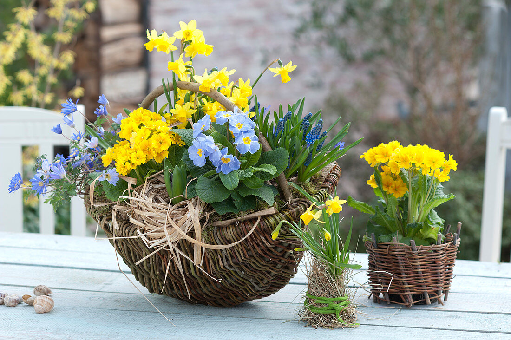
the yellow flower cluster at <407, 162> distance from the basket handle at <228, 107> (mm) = 288
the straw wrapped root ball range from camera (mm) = 1018
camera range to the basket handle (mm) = 1001
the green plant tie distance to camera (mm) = 1027
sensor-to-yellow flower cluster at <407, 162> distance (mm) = 1066
